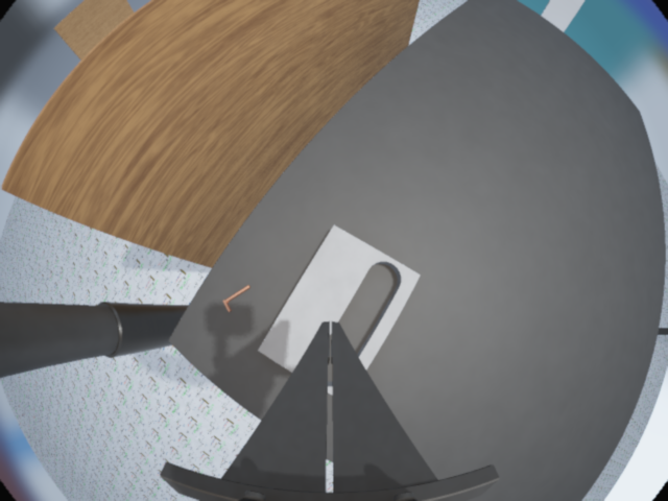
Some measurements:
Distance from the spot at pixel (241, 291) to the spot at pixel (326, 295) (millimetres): 105 millimetres
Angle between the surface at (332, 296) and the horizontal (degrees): 0°
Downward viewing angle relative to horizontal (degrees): 79°
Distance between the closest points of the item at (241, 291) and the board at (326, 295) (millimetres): 50 millimetres
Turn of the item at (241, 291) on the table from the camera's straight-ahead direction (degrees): 61°
